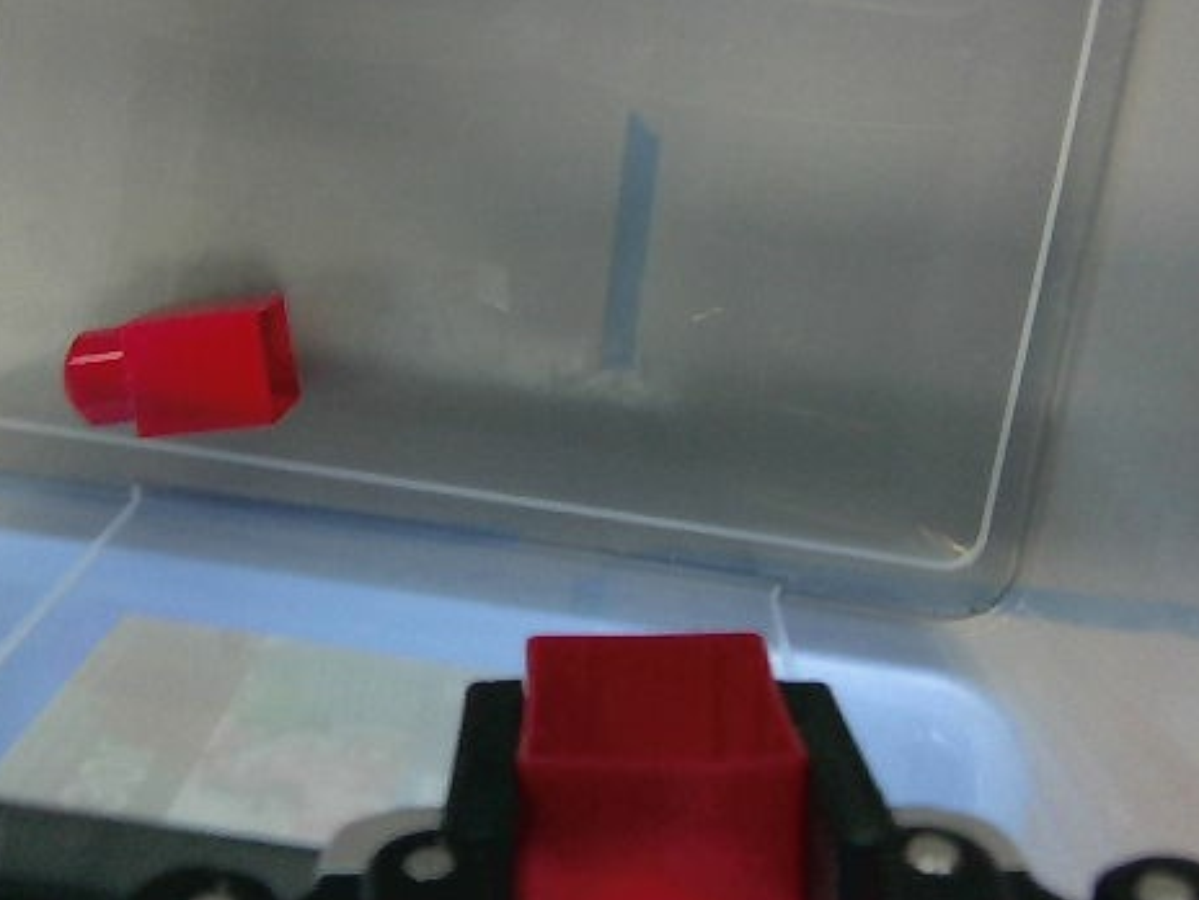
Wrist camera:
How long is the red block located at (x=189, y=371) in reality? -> 0.059m
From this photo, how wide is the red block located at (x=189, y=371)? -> 0.032m
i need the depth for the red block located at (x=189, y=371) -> 0.312m
